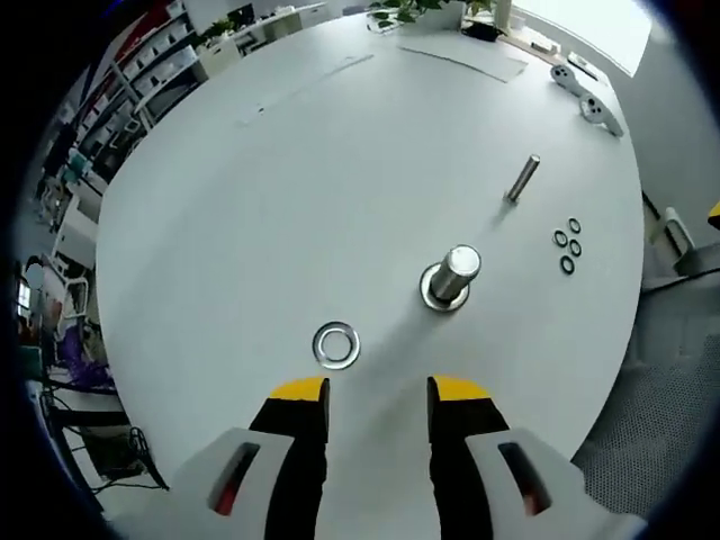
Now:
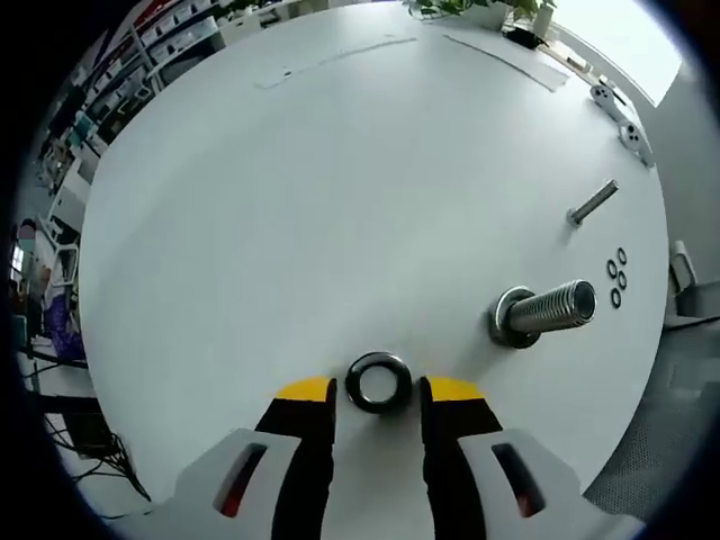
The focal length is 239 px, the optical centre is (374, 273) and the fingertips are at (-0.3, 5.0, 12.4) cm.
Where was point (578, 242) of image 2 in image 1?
[518, 219]
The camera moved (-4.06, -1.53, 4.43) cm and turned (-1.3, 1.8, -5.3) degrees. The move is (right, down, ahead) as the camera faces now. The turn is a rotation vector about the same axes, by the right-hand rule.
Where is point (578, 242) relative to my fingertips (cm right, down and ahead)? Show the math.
Match in image 1: (518, 219)
Lens distortion: too large to triangulate
Depth by eye ≈ 14.7 cm
Right of the camera ≈ 17.5 cm
Down from the camera ≈ -2.7 cm
Offset = (right, down, depth) - fingertips = (17.5, -2.7, 14.7) - (-0.3, 5.0, 12.4) = (17.8, -7.7, 2.3) cm
Would closing now pinch that exact spot? no
